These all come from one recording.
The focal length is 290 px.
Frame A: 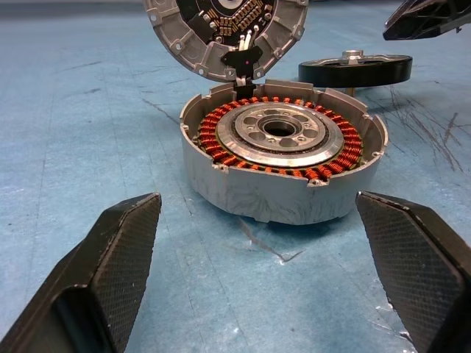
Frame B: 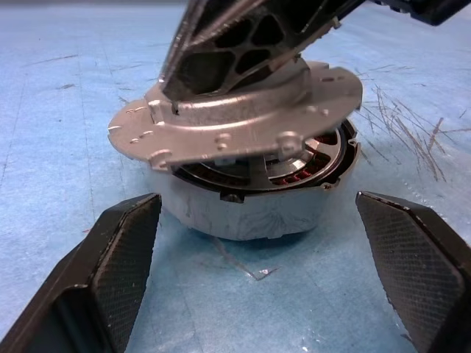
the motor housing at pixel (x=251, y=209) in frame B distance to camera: 0.10 m
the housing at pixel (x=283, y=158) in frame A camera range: 0.12 m
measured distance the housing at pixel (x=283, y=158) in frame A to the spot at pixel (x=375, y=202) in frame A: 0.04 m
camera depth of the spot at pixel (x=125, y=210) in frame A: 0.08 m
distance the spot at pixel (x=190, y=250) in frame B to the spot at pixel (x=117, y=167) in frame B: 0.07 m
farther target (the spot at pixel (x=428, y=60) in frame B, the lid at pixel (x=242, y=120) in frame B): the spot at pixel (x=428, y=60) in frame B
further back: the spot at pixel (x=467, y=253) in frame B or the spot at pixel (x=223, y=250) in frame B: the spot at pixel (x=223, y=250) in frame B
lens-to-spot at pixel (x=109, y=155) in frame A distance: 0.17 m
